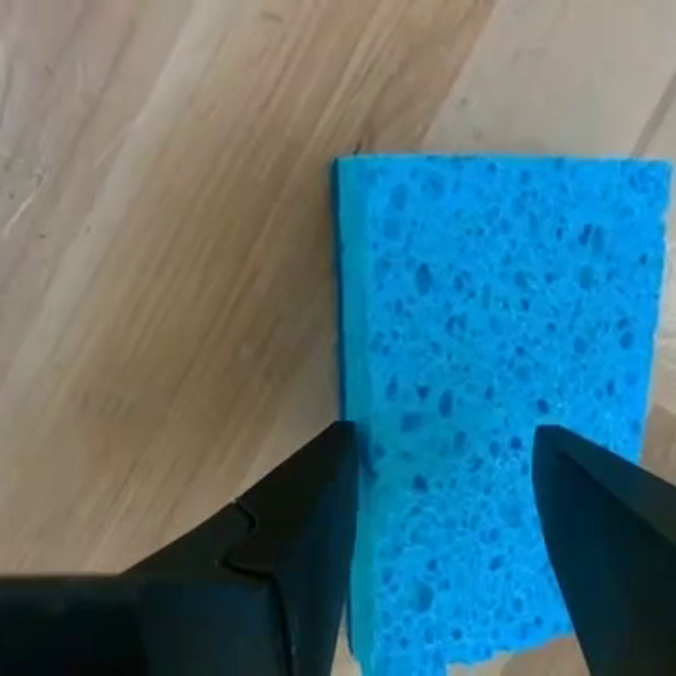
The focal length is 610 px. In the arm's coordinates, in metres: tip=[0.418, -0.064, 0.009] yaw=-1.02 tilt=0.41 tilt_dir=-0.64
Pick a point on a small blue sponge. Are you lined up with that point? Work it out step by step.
Small blue sponge: pixel (507, 299)
Where the gripper would land: (454, 449)
Gap right in the picture ≈ 0.008 m
Gap up in the picture ≈ 0.028 m
Picture right, in the arm's axes = (cos(yaw), sin(yaw)) = (cos(-1.02), sin(-1.02)) = (0.523, -0.852)
Picture up, in the arm's axes = (-sin(yaw), cos(yaw)) = (0.852, 0.523)
Move = gap right * picture right + gap up * picture up = 0.008 * (0.523, -0.852) + 0.028 * (0.852, 0.523) = (0.028, 0.008) m
New position = tip + move = (0.418, -0.064) + (0.028, 0.008) = (0.446, -0.056) m
Distance to move = sqrt(0.028^2 + 0.008^2) = 0.029 m
Lined up (within 0.02 m)? 0.029 >= 0.02, so no
